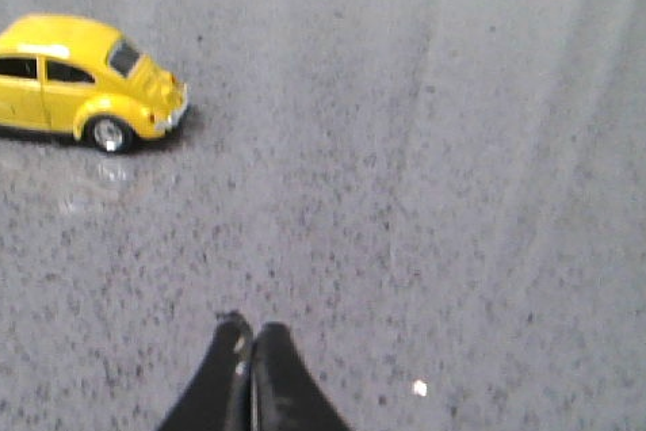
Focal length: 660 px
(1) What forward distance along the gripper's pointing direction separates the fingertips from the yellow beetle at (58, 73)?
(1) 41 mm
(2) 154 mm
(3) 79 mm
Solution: (2) 154 mm
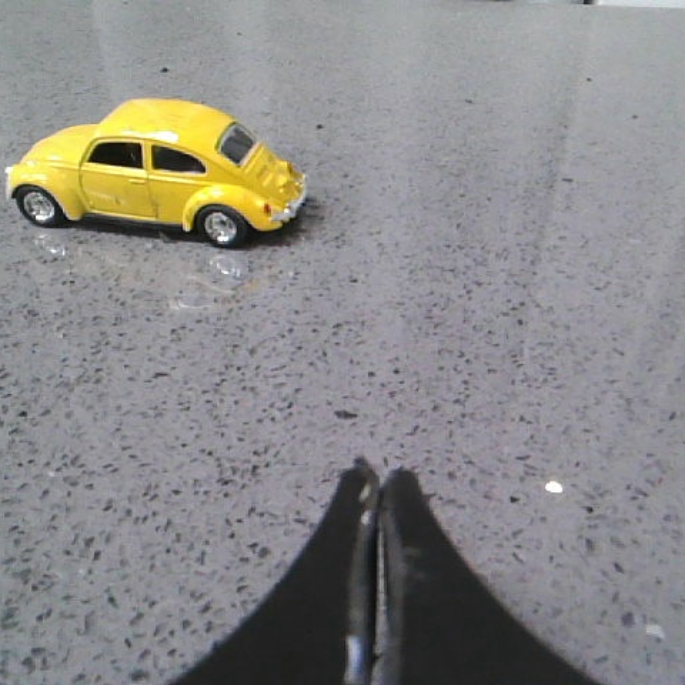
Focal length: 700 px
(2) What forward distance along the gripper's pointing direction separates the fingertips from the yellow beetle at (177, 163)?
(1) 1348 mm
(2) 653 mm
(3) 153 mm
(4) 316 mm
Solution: (3) 153 mm
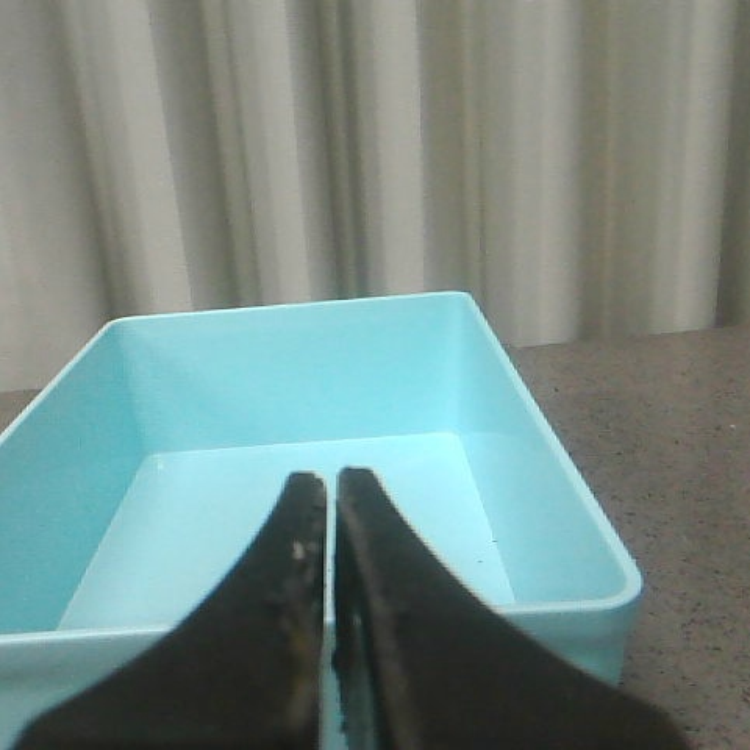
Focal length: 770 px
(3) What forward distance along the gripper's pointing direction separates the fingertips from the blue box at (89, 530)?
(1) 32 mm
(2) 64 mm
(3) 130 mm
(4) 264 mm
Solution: (4) 264 mm
